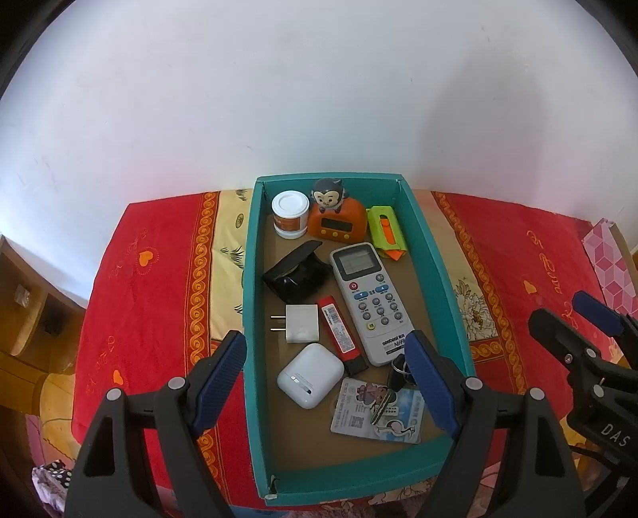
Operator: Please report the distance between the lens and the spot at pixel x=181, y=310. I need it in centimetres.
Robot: About 24.4 cm.
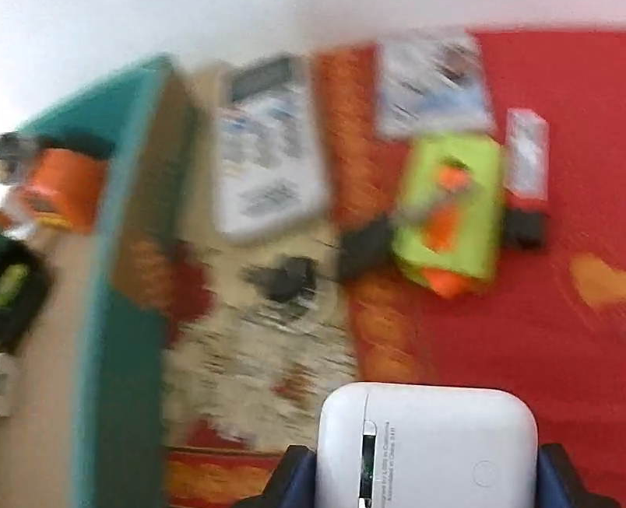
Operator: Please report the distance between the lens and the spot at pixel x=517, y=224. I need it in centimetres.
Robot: About 18.9 cm.
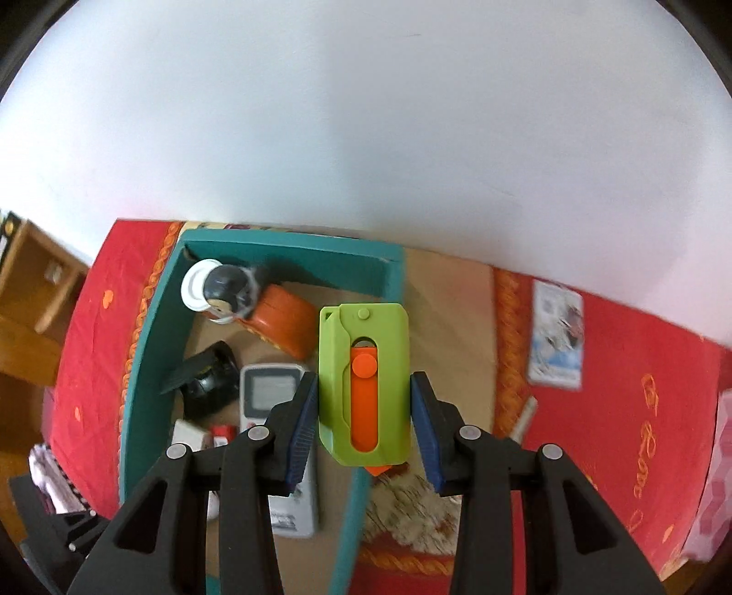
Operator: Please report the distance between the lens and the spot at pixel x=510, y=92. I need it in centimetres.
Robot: About 8.7 cm.
